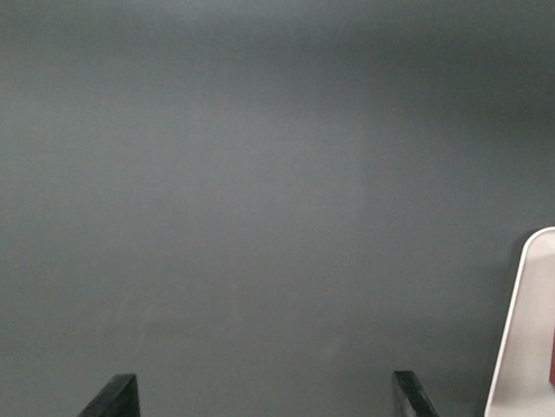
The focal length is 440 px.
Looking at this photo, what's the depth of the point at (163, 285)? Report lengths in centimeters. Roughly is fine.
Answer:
The depth is 57 cm.
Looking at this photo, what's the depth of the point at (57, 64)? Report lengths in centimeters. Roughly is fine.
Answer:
The depth is 61 cm.
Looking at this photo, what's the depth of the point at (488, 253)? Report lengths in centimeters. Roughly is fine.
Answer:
The depth is 51 cm.
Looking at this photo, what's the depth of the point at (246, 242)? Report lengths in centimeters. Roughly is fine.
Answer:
The depth is 56 cm.
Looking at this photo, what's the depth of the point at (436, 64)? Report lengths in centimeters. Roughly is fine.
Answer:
The depth is 53 cm.
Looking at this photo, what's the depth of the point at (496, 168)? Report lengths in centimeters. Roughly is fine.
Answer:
The depth is 51 cm.
